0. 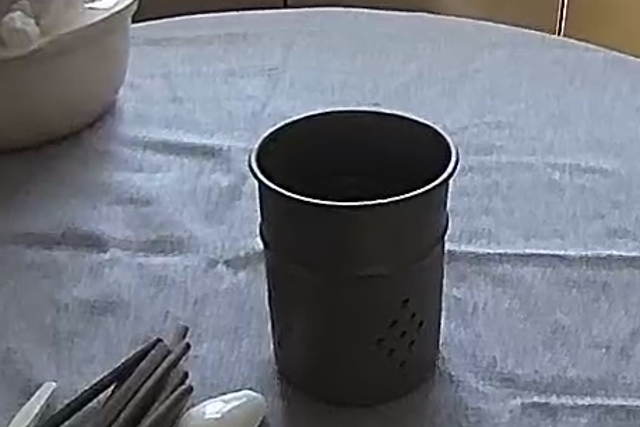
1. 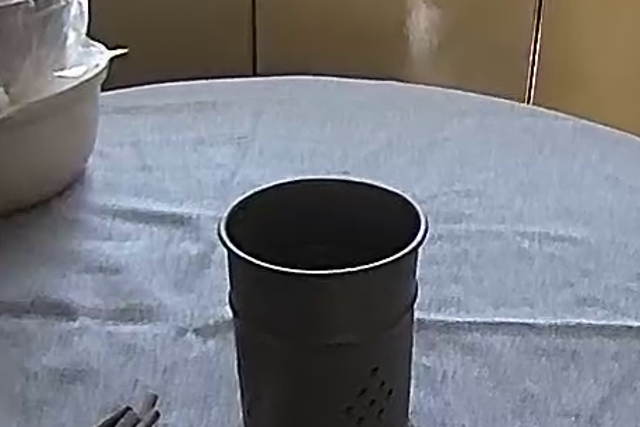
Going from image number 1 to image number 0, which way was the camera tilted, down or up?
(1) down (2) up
1
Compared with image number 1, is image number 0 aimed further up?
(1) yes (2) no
2
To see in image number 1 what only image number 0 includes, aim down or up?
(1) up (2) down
2
